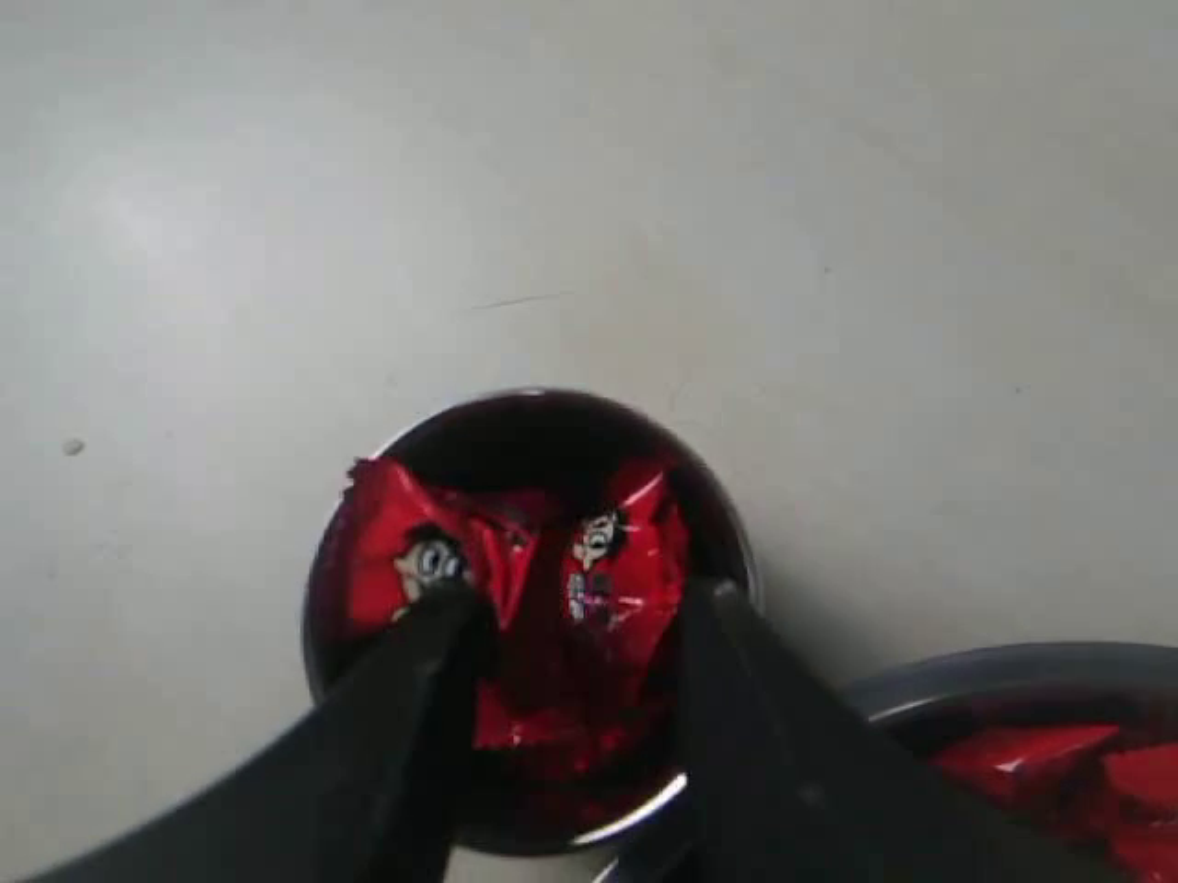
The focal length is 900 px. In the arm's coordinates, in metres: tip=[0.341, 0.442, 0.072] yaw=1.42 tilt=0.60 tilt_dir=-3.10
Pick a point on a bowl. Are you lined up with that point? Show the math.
Bowl: pixel (558, 440)
Going straight down, the gripper lands at: (596, 640)
Offset right in the image ≈ -0.007 m
Offset up in the image ≈ 0.032 m
Image right, in the arm's axes = (cos(yaw), sin(yaw)) = (cos(1.42), sin(1.42)) = (0.150, 0.989)
Image up, in the arm's axes = (-sin(yaw), cos(yaw)) = (-0.989, 0.150)
Move = offset right × image right + offset up × image up = -0.007 × (0.150, 0.989) + 0.032 × (-0.989, 0.150) = (-0.033, -0.002) m
New position = tip + move = (0.341, 0.442) + (-0.033, -0.002) = (0.308, 0.440) m
Distance to move = √((-0.033)² + (-0.002)²) = 0.033 m
Lined up (within 0.02 m)? 0.033 ≥ 0.02, so no
